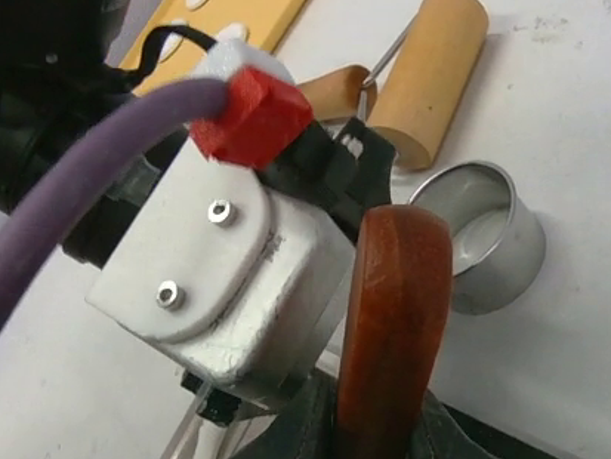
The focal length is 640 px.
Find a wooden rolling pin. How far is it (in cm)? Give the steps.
Location: (417, 102)
Edges: (395, 63), (461, 92)
Apparent size = √((461 - 395)² + (92 - 63)²) = 72 px
Actual size ≈ 3.9 cm
Depth = focal length · actual size / apparent size = 640 · 3.9 / 72 = 34.7 cm
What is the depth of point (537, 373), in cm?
25.6
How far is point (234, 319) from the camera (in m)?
0.13
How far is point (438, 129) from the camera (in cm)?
33.5
